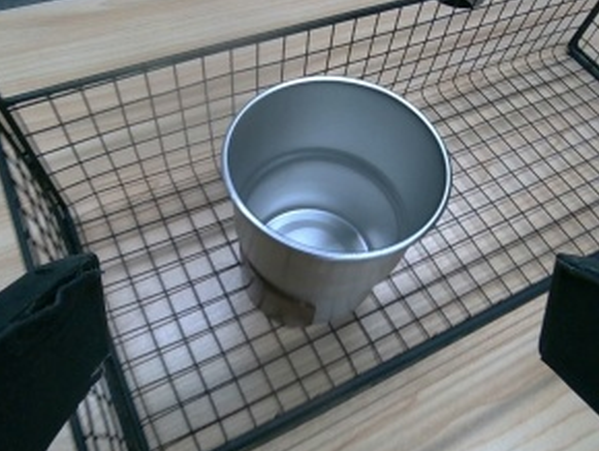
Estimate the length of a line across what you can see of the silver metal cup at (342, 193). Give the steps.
Actual size ≈ 7.5 cm
Endpoints: (236, 217), (448, 170)
Size in pixels = √((448 - 236)² + (217 - 170)²) = 217 px
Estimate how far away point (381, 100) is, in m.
0.172
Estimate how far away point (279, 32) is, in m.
0.202
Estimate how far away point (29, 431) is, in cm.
6.4
